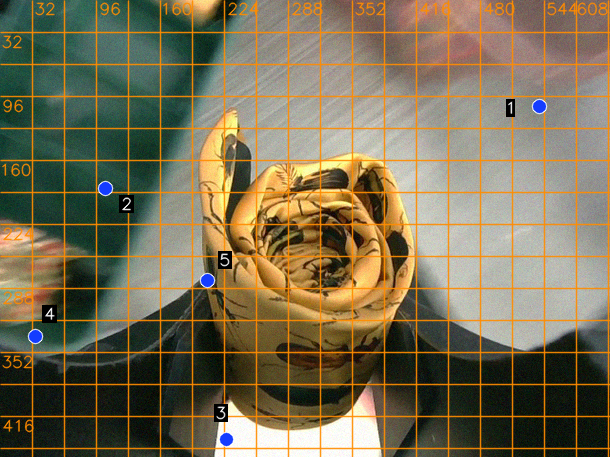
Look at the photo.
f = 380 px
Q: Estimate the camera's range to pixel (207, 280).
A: It's about 8.9 centimetres away.
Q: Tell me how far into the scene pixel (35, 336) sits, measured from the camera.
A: 24.7 centimetres or so.
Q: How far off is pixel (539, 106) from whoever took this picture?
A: Pixel (539, 106) sits about 42.9 centimetres away.
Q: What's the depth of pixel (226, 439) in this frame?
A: 36.3 centimetres or so.
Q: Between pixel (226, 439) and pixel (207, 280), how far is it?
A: Straight line: 33.9 centimetres.
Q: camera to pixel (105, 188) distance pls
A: Approximately 30.9 centimetres.
